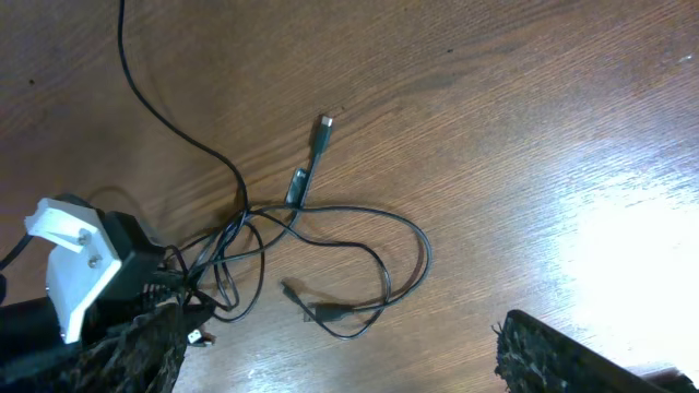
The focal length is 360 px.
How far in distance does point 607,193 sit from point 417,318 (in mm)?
192

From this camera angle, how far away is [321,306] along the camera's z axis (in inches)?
13.79

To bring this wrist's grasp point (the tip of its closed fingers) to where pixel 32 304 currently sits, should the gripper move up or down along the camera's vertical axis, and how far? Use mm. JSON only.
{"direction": "down", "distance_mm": 35}

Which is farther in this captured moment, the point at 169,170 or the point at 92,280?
the point at 169,170

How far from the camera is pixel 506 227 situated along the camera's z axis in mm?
301

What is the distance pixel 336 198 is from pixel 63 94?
286 mm

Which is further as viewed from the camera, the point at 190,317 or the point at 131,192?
the point at 131,192

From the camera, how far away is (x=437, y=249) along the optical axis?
0.316 meters

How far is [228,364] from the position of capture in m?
0.388

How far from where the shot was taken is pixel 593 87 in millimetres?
264

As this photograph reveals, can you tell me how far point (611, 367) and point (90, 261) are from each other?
0.798 ft

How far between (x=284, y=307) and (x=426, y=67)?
10.27 inches

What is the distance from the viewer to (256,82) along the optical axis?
30.7cm

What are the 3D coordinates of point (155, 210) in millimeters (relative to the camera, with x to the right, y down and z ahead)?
(-192, 15, 356)

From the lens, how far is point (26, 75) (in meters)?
0.344

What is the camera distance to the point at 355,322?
0.348 m

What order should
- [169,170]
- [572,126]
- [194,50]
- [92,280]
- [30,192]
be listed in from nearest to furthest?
[92,280] < [572,126] < [194,50] < [169,170] < [30,192]

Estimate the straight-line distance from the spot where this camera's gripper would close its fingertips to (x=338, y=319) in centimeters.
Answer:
27.1

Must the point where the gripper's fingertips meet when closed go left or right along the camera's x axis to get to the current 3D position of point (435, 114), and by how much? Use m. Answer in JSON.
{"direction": "right", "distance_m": 0.072}

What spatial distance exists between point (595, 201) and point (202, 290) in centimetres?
37.5

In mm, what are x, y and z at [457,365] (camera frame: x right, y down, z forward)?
(107, 164, 341)

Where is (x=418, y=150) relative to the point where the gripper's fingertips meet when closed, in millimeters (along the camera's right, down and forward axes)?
(61, -73, 203)

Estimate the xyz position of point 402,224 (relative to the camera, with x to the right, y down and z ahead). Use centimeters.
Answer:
(5.0, 2.5, 31.6)

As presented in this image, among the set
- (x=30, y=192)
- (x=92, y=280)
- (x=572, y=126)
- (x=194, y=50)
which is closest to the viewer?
(x=92, y=280)

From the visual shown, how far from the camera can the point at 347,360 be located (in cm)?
36.1

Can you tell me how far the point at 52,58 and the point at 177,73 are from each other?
0.130 metres

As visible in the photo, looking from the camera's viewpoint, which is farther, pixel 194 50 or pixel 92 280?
pixel 194 50
